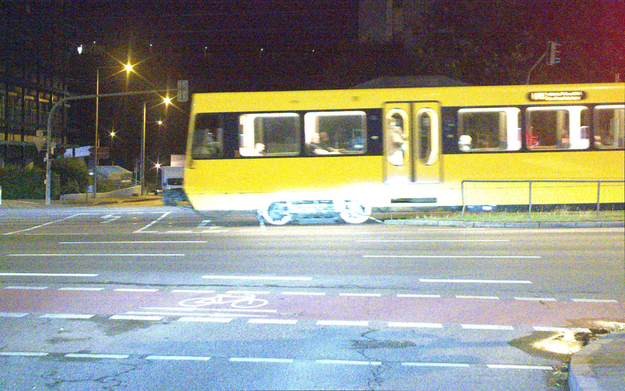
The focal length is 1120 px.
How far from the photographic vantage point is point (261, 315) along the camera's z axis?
11949mm

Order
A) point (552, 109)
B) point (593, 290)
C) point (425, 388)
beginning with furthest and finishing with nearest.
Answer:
point (552, 109) > point (593, 290) > point (425, 388)

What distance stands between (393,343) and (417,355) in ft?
2.22

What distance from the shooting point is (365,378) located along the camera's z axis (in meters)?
8.45

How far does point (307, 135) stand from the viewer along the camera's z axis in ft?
93.6

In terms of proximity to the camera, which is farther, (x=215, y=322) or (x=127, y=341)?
(x=215, y=322)

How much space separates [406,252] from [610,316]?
8.04 meters

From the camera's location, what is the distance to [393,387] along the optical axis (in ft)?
26.9

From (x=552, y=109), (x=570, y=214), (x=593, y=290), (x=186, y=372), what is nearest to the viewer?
(x=186, y=372)

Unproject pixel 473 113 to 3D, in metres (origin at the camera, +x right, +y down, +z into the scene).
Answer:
(4.09, -1.94, 27.98)

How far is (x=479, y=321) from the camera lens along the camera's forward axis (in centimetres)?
1172

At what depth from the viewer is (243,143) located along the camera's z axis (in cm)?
3094

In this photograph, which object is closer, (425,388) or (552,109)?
(425,388)

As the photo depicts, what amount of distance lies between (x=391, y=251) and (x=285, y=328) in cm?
972

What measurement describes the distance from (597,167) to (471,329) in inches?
695

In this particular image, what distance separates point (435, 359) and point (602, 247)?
12.4m

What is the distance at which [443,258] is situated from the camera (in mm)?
18805

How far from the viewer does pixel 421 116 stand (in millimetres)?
28107

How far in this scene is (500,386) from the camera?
322 inches

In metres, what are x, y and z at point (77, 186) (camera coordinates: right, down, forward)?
(-13.92, -0.32, 66.84)

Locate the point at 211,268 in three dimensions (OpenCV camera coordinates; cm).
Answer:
(-155, 118, 1736)

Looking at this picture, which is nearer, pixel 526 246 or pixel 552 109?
pixel 526 246

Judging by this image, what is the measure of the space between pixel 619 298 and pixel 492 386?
6476 mm
